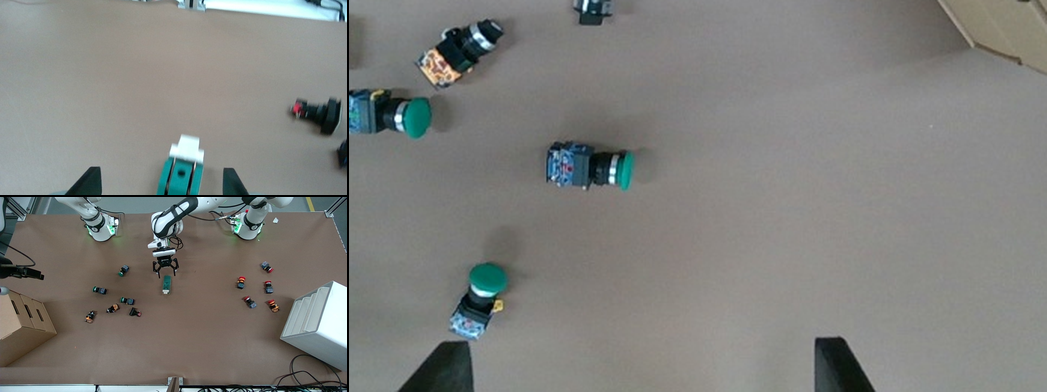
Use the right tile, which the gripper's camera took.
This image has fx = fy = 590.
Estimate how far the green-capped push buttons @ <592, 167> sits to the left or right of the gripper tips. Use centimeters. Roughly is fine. 7 centimeters to the left.
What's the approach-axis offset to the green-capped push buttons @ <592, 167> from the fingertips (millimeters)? 389 millimeters.
